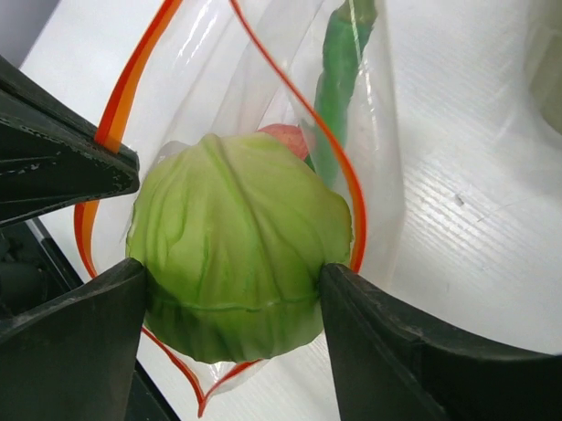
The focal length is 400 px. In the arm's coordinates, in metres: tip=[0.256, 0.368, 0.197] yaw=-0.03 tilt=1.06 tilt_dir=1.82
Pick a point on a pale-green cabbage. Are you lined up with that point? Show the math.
Pale-green cabbage: pixel (239, 242)
Going straight down, the gripper lands at: (233, 265)
Error right in the image ≈ 0.012 m
Error up in the image ≈ 0.008 m
Image right, in the arm's axes = (cos(yaw), sin(yaw)) = (cos(-0.03), sin(-0.03)) = (1.000, -0.030)
Image up, in the arm's axes = (-sin(yaw), cos(yaw)) = (0.030, 1.000)
Move = error right × image right + error up × image up = 0.012 × (1.000, -0.030) + 0.008 × (0.030, 1.000) = (0.012, 0.008) m
Goal = tip + move = (0.256, 0.368) + (0.012, 0.008) = (0.268, 0.376) m
Distance to move = √(0.012² + 0.008²) = 0.014 m
Lined up (within 0.02 m)? 0.014 < 0.02, so yes
